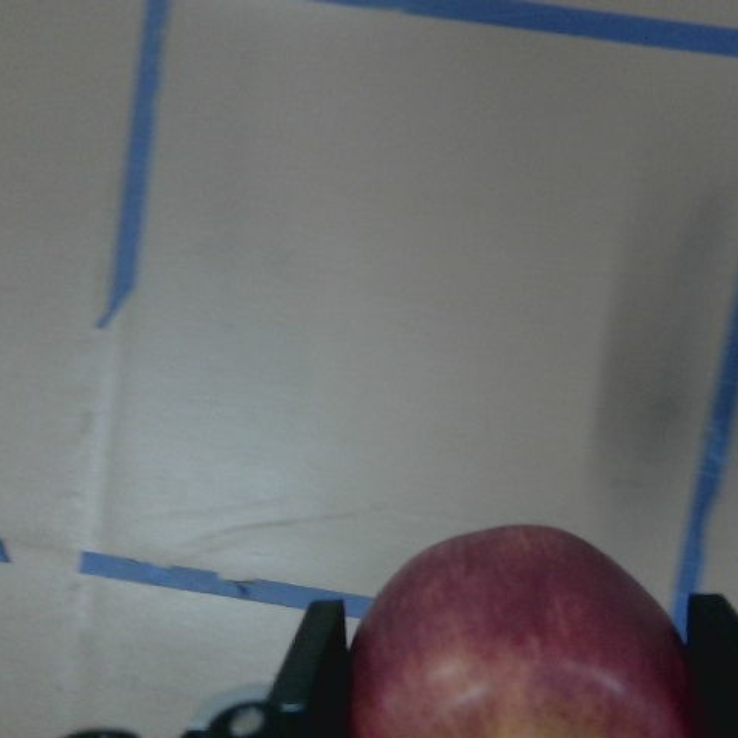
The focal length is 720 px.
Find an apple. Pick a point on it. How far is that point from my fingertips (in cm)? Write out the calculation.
Where the fingertips would meet: at (513, 626), depth ≈ 16.0 cm
Apple: at (511, 631), depth ≈ 12.2 cm
Ahead = object depth - fingertip depth = 12.2 - 16.0 = -3.8 cm
Right of the fingertips ≈ -0.3 cm
Down from the fingertips ≈ -1.3 cm
Distance = sqrt(ahead^2 + right^2 + down^2) = sqrt((-3.8)^2 + (-0.3)^2 + (-1.3)^2) = 4.0 cm
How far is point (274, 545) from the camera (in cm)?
29.8
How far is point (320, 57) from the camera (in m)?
0.275
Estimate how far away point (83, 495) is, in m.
0.299
